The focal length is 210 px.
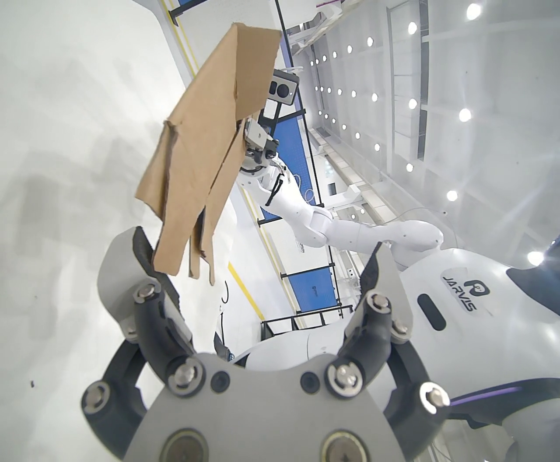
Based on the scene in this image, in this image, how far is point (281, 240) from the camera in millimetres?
3929

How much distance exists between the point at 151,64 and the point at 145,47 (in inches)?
1.27

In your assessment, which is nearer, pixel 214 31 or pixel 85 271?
pixel 85 271

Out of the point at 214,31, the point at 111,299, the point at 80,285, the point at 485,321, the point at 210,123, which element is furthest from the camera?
the point at 214,31

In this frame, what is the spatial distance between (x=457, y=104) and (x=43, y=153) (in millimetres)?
4706

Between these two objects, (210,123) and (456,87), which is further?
(456,87)

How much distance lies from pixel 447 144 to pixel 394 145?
50.57 inches

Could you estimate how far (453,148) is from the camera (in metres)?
3.388

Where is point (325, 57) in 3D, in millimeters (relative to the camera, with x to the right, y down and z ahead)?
(1610, -4918, 5575)

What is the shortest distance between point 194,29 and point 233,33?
321.5 centimetres

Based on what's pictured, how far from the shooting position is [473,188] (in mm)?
3287

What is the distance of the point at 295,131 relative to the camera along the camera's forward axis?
9.035 feet

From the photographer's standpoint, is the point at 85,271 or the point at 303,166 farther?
the point at 303,166

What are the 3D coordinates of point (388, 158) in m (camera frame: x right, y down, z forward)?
(2.915, -1.853, 4.964)

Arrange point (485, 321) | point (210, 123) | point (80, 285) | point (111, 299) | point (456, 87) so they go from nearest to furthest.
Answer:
point (111, 299), point (210, 123), point (80, 285), point (485, 321), point (456, 87)

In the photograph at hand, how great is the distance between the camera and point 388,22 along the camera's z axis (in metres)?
3.447

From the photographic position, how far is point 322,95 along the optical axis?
6144 millimetres

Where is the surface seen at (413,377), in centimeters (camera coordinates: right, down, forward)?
(4.9, 4.8, 6.7)

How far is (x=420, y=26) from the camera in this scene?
298.9cm

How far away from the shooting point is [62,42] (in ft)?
0.695

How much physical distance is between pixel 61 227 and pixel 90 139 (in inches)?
4.71

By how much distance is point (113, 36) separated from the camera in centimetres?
30.4

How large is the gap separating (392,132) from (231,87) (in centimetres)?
564.3
